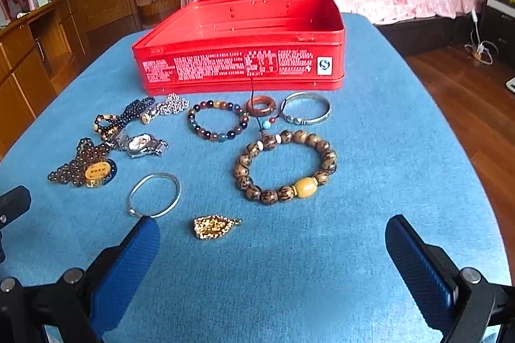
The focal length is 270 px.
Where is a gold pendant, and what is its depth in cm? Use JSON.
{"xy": [215, 226], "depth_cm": 17.4}
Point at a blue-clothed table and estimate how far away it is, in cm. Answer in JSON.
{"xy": [384, 163], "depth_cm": 20.6}
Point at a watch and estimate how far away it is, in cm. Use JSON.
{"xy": [141, 143], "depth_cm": 24.2}
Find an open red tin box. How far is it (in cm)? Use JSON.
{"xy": [241, 48], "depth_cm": 26.7}
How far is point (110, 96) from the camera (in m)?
0.34
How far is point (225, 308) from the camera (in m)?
0.14
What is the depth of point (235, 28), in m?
0.47
